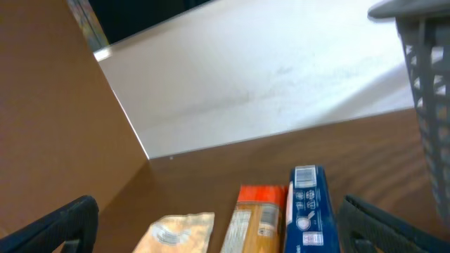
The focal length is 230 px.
Turning the picture 90 degrees anticlockwise into portrait, which half would hold the blue box at (x=311, y=232), the top or bottom?
top
If the beige pouch were removed, would the number of items to the right of the gripper, from the camera's view, go down?
no
After the wrist spins the camera 180 degrees about its viewing axis, where does the laundry basket at (x=422, y=16) appear, left or right?
left
After a horizontal flip of this photo, the gripper would be on which side of the beige pouch: right or left?
left
